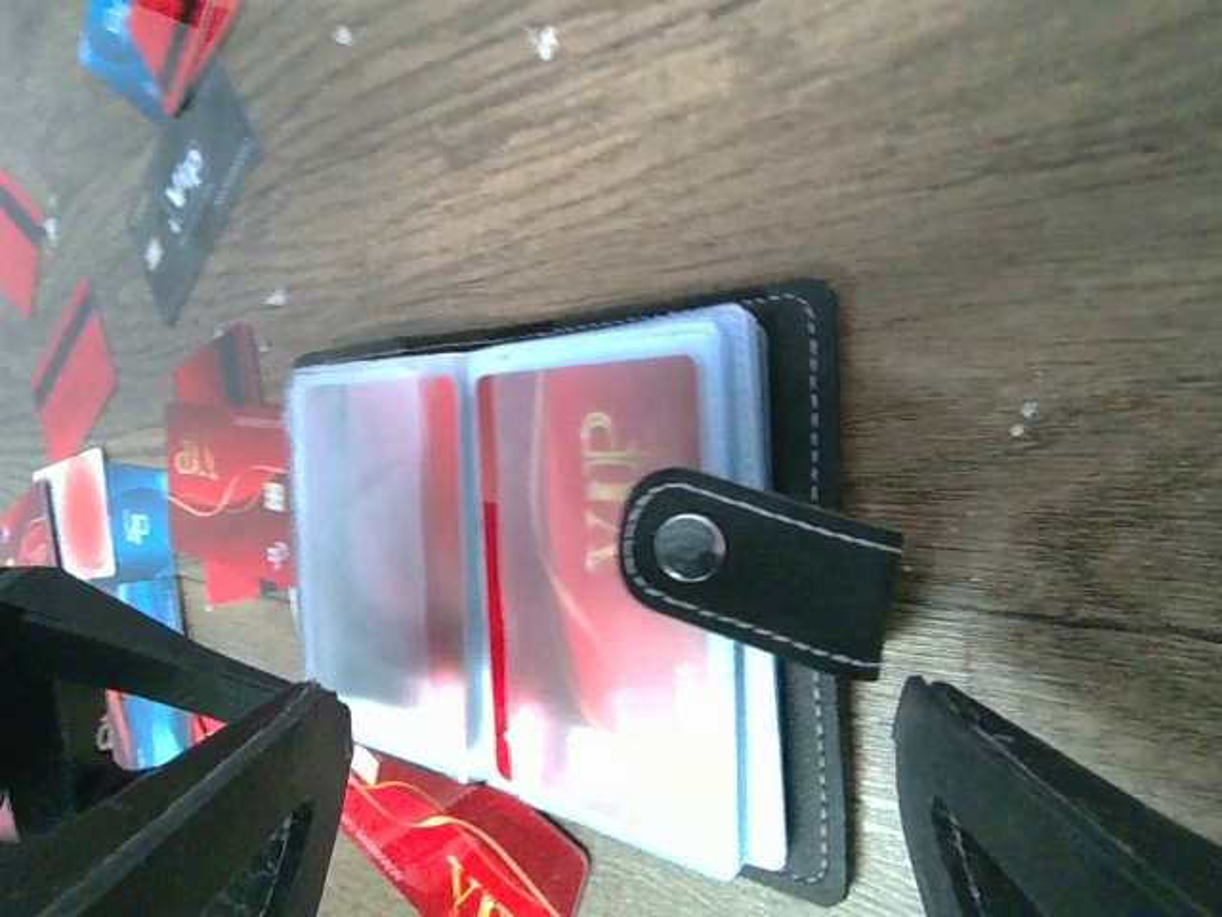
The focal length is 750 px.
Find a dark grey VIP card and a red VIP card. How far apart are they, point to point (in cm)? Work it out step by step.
Dark grey VIP card: at (205, 157), depth: about 24.5 cm
Red VIP card: at (226, 463), depth: about 24.4 cm
Gap across the image: about 10.2 cm
Depth gap = 24.5 - 24.4 = 0.1 cm
Straight-line distance = sqrt(gap across the image^2 + depth gap^2) = sqrt(10.2^2 + 0.1^2) = 10.2 cm
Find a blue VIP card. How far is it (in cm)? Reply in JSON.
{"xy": [107, 48], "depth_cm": 28.4}
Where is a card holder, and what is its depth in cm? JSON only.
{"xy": [795, 310], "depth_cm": 12.0}
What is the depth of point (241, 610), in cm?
24.7
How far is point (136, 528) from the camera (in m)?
0.292
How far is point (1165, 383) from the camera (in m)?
0.096
